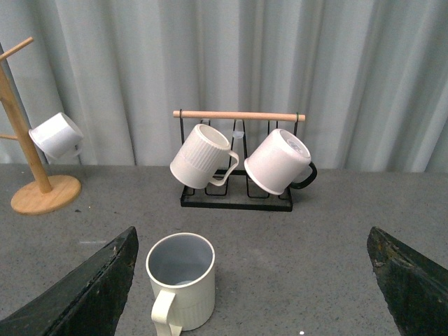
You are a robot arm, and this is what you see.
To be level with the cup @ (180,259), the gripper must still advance 200 mm.
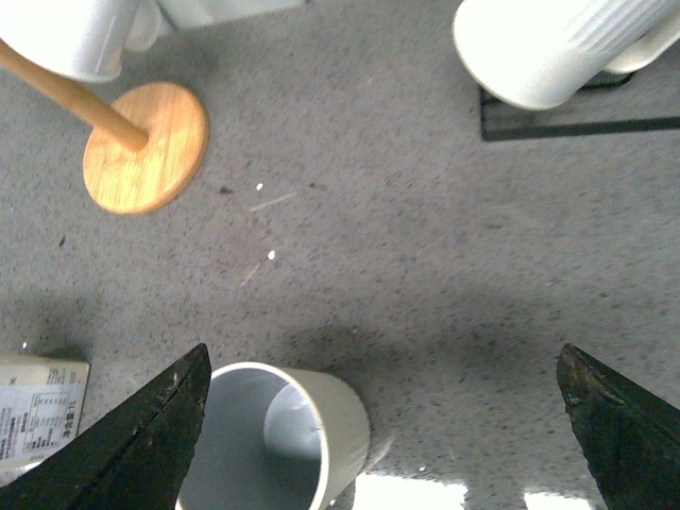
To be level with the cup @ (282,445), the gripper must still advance 103 mm.
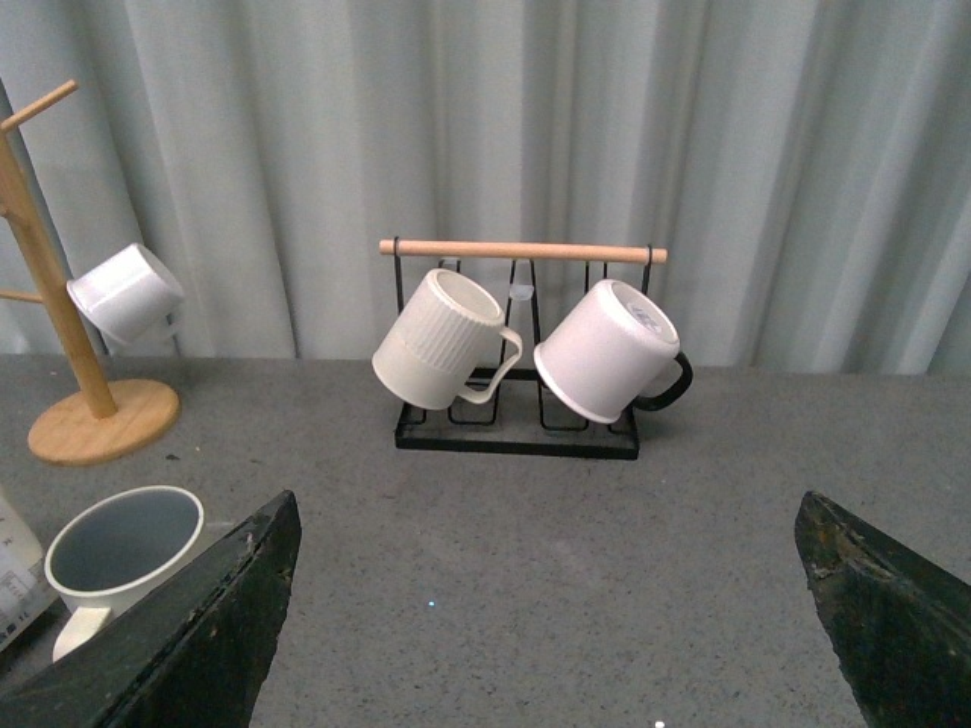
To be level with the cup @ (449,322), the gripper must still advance 357 mm.
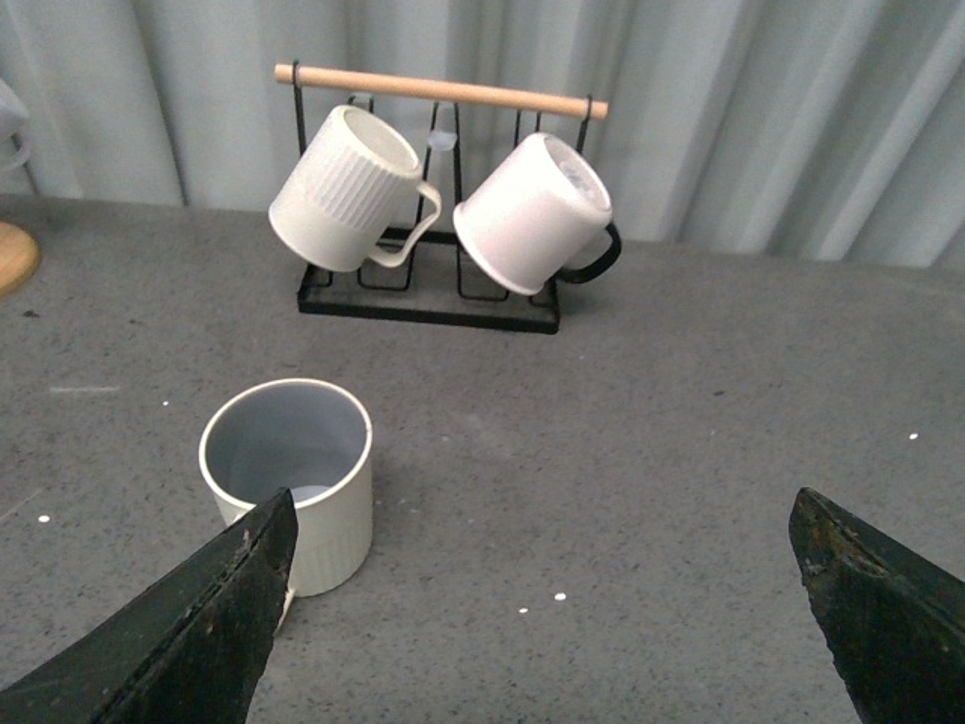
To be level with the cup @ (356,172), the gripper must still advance 343 mm.
